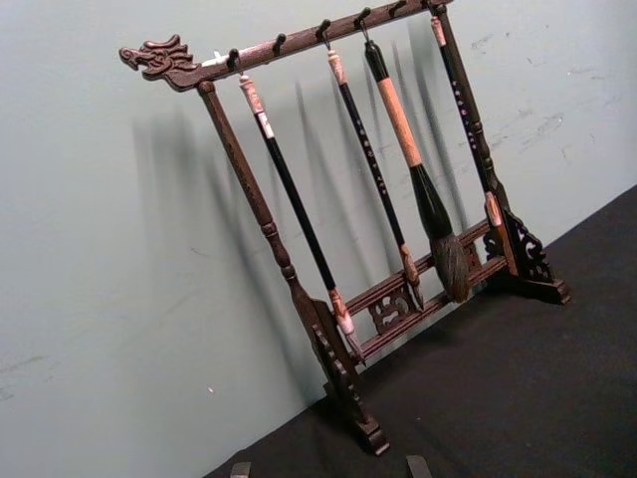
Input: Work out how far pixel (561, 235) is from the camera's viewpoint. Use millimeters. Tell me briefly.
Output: Pixel (561, 235) lies at roughly 508 mm from the camera.
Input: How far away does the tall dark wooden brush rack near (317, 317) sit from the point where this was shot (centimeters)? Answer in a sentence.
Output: The tall dark wooden brush rack near (317, 317) has a depth from the camera of 31.5 cm.
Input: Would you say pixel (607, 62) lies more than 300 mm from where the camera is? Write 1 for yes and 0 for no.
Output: 1
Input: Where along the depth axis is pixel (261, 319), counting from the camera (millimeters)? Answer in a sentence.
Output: In this image, the depth of pixel (261, 319) is roughly 397 mm.
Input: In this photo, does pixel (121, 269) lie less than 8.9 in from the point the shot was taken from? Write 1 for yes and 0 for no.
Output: 0
